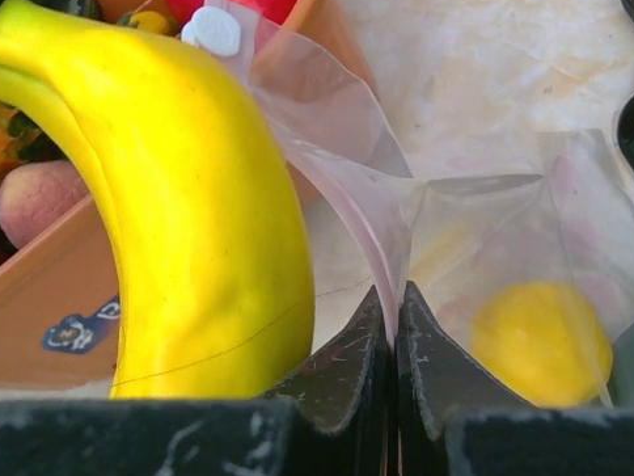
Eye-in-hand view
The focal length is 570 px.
Operator: Estimate the distance from the camera to the spot at (444, 15). (Unit: cm) Leave out the unit.
Robot: 45.4
Operator: Next: depth of the spot at (442, 50) minus depth of the spot at (461, 199). (Unit: cm) Leave out the unit.
Robot: 9.7
Operator: Range to the spot at (163, 382) in cm? Leave out the unit.
Robot: 11.0
Operator: Estimate how far from the lens the spot at (241, 205) is. (Unit: cm) Leave out the unit.
Robot: 11.4
Operator: which is nearer, the spot at (80, 248) or the spot at (245, 332)
Robot: spot at (245, 332)
Operator: Find the real distance, not the image one, between the spot at (241, 205) and the spot at (80, 248). (Unit: cm) Leave out the unit.
Robot: 23.8
Operator: Estimate the distance that separates the spot at (461, 199) and the spot at (442, 50). (Unit: cm) Leave out the unit.
Robot: 16.1
